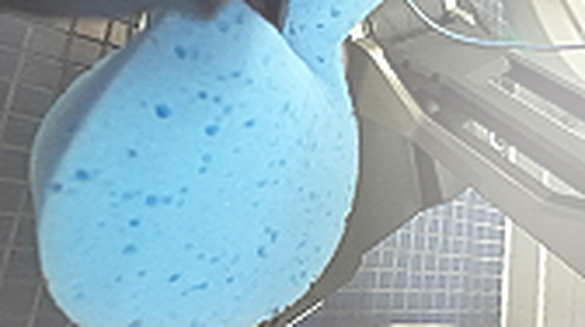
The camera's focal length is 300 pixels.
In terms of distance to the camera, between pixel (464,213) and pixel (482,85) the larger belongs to pixel (464,213).
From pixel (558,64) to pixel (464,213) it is 470mm.
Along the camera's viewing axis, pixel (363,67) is 324mm out.
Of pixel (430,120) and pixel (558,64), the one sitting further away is pixel (558,64).
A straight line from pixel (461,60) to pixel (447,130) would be 73mm long.
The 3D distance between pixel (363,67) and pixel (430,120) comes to 88mm.
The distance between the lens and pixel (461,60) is 308mm.
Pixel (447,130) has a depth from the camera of 307mm.
